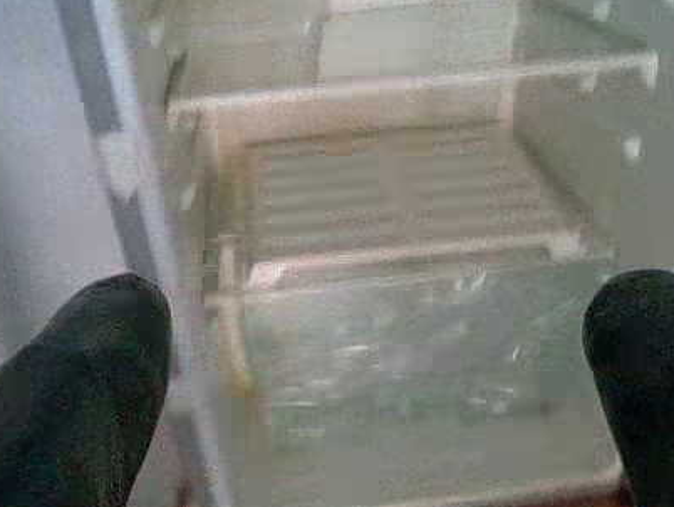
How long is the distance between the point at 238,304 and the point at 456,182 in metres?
0.258

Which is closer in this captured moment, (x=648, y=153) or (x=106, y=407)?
(x=106, y=407)

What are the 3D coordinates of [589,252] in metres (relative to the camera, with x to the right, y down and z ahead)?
(0.224, 0.000, 0.597)

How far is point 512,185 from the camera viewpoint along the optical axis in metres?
0.670

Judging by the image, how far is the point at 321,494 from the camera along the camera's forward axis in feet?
2.231

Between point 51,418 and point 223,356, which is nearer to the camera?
point 51,418

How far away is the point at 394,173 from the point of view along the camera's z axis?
2.292ft

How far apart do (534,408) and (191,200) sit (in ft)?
1.411

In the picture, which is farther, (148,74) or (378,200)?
(378,200)

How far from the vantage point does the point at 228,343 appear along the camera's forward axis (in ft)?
2.069

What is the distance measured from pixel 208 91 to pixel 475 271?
27.2 centimetres

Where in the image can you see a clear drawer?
[411,331]

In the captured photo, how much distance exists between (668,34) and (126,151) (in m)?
0.397

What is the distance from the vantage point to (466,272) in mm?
592

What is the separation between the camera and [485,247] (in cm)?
58.9

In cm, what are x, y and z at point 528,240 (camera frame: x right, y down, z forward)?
(16.9, -1.0, 59.3)

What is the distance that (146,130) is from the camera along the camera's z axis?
0.424m

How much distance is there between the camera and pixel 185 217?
528 mm
